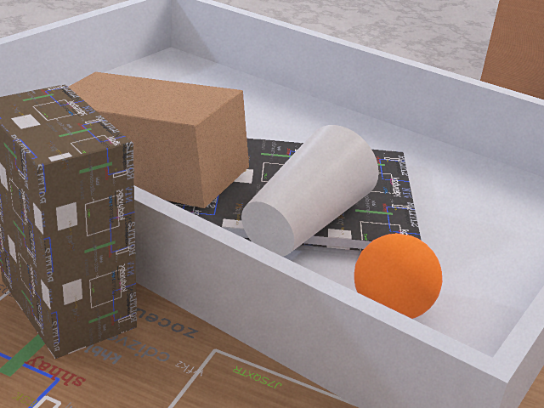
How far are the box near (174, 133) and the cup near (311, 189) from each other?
119 millimeters
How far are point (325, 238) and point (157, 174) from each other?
150 millimeters
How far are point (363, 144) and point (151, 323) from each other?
227 millimeters
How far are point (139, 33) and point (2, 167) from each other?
490 millimeters
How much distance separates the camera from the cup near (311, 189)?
593 millimeters
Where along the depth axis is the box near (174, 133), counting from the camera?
613 millimeters
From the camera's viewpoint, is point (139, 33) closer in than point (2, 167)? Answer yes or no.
No
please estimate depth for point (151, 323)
550 millimeters
